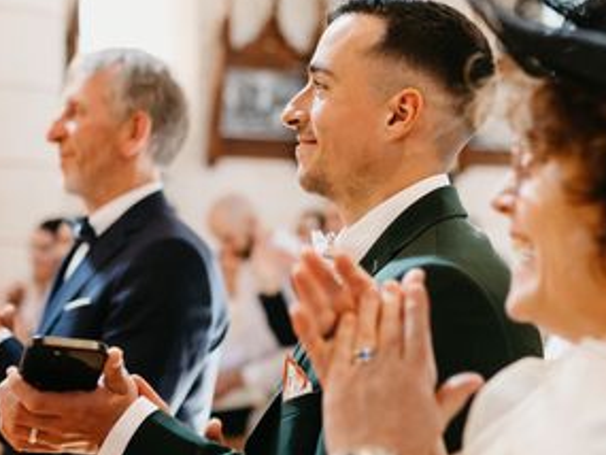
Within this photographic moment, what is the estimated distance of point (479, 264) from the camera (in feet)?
5.74

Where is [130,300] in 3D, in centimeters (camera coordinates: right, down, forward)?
(-32, 14, 252)

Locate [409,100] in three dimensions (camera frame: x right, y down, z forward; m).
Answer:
(0.15, -0.18, 1.92)

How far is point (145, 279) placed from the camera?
2533 millimetres

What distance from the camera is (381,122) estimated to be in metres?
1.92

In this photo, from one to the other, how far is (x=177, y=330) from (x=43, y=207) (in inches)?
101

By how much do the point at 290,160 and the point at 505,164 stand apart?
69.5 inches

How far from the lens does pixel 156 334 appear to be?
250cm

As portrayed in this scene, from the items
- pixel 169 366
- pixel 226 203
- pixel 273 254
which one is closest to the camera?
pixel 169 366

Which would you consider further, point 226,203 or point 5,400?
point 226,203

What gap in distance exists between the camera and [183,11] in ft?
33.1

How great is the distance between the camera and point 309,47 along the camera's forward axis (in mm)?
10318

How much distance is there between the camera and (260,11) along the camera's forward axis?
1025 cm

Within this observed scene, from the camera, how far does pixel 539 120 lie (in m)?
1.19

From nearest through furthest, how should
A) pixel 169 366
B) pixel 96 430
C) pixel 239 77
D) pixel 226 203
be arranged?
pixel 96 430
pixel 169 366
pixel 226 203
pixel 239 77

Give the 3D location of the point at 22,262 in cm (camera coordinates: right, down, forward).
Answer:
(-101, 13, 490)

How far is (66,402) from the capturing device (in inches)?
67.8

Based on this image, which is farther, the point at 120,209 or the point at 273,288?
the point at 273,288

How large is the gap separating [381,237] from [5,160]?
3.18 metres

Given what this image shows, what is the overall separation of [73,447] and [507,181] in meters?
0.79

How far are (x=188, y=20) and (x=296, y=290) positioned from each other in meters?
8.96

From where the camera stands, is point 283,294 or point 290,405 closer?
point 290,405

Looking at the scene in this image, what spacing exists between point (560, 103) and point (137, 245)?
1533mm
